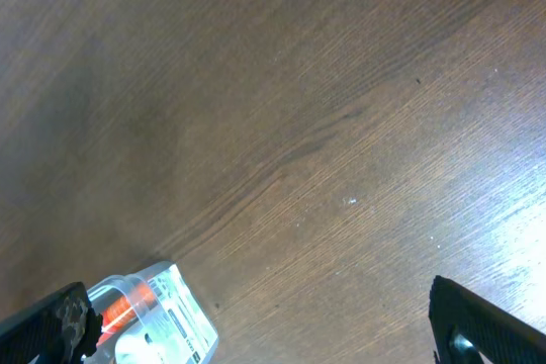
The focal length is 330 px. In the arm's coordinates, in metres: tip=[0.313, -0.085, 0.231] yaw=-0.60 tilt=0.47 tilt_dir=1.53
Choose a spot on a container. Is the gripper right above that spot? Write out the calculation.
Container: pixel (159, 330)
Going straight down, the gripper lands at: (311, 207)
Offset right in the picture ≈ -0.124 m
Offset up in the picture ≈ -0.104 m
Picture right, in the arm's axes = (cos(yaw), sin(yaw)) = (cos(-0.60), sin(-0.60)) = (0.825, -0.565)
Picture up, in the arm's axes = (-sin(yaw), cos(yaw)) = (0.565, 0.825)
Move = offset right × picture right + offset up × picture up = -0.124 × (0.825, -0.565) + (-0.104) × (0.565, 0.825) = (-0.161, -0.016) m
New position = tip + move = (0.313, -0.085) + (-0.161, -0.016) = (0.152, -0.101) m
Length of the move = √((-0.161)² + (-0.016)²) = 0.162 m
Lined up (within 0.02 m)? 0.162 ≥ 0.02, so no
